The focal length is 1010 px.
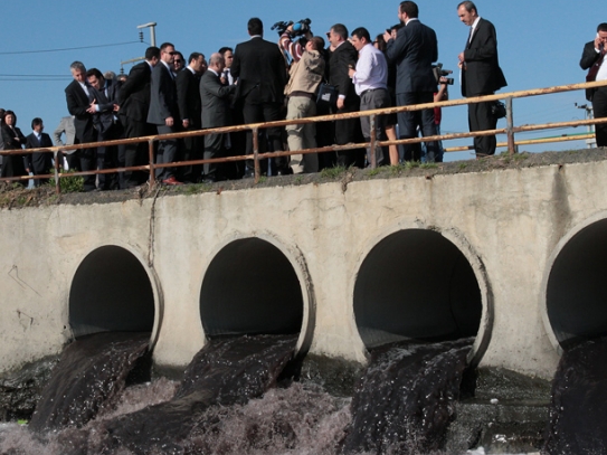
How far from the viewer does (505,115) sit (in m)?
11.8

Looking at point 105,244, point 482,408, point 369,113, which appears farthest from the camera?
point 105,244

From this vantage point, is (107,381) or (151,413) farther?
(107,381)

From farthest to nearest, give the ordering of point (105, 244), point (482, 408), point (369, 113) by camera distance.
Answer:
point (105, 244)
point (369, 113)
point (482, 408)

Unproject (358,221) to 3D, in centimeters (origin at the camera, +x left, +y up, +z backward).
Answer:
(-69, 7, -1273)

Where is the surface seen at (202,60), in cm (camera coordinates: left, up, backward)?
(149, 248, -1512)

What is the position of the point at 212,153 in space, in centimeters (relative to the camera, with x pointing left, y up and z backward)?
(134, 109, -1500)

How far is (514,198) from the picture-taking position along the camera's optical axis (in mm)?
11385

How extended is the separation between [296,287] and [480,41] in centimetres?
585

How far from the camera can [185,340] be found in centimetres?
1447

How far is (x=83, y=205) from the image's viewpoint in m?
15.5

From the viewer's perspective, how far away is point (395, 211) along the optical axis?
12.4 m

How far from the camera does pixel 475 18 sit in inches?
486

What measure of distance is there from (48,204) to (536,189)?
26.3 ft

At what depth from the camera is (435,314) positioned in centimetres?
1429

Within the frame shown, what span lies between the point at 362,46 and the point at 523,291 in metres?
4.15

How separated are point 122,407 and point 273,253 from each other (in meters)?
3.34

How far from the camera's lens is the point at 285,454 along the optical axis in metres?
11.1

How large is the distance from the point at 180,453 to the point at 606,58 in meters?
6.66

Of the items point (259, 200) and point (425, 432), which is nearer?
point (425, 432)

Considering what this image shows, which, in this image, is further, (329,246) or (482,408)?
(329,246)

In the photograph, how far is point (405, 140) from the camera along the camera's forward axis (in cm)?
1208

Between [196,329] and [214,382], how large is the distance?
67.4 inches
